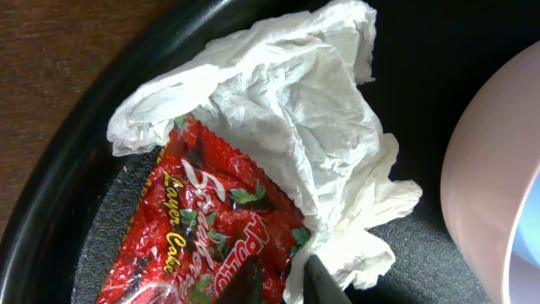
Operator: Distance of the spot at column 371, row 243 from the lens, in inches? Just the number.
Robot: 4.6
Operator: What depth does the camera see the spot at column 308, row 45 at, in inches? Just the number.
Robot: 3.7
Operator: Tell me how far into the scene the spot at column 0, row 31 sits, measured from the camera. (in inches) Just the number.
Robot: 3.9
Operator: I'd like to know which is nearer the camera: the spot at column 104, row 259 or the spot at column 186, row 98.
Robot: spot at column 186, row 98
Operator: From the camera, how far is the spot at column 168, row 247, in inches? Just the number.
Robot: 3.7
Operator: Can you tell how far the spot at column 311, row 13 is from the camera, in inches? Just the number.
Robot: 3.5
